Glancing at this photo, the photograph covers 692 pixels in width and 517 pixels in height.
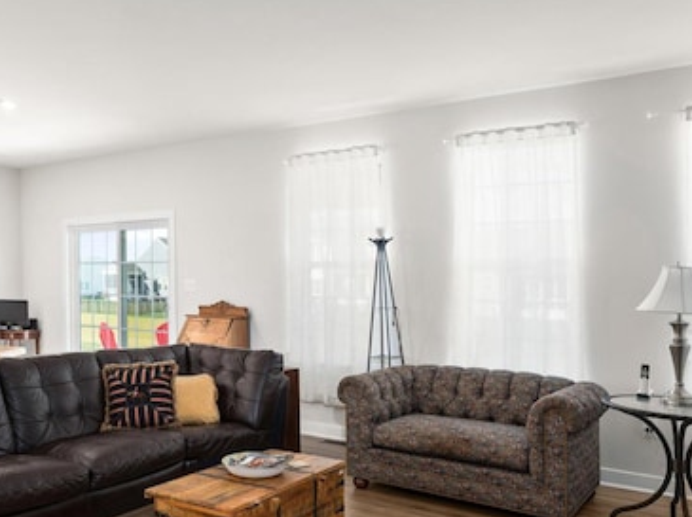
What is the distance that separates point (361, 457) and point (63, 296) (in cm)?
470

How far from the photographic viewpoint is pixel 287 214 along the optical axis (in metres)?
5.78

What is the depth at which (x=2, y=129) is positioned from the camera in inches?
227

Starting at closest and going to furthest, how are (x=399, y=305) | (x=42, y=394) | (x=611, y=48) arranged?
(x=42, y=394) → (x=611, y=48) → (x=399, y=305)

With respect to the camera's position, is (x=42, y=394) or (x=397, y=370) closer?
(x=42, y=394)

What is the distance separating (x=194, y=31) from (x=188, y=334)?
3119mm

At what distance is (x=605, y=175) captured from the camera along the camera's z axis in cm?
465

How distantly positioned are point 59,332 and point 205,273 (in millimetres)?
2320

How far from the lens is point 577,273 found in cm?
463

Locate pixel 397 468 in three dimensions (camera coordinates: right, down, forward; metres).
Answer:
(0.31, 1.29, 3.92)

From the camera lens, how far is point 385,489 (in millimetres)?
4092

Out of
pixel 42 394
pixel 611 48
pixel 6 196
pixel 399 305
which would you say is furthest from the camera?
pixel 6 196

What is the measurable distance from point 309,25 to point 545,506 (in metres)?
2.90

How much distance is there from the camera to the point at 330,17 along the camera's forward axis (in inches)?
144

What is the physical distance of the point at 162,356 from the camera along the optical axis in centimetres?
404

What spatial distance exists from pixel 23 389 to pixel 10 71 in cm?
228

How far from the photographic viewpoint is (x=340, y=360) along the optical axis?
5.41 metres

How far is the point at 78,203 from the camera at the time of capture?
7.11 m

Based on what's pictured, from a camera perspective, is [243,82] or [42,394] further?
[243,82]

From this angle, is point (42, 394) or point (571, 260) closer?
point (42, 394)

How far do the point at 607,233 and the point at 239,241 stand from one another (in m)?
3.07

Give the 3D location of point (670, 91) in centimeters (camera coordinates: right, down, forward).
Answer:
(202, -103, 454)

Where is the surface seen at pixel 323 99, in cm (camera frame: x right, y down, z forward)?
(-20, -121, 515)
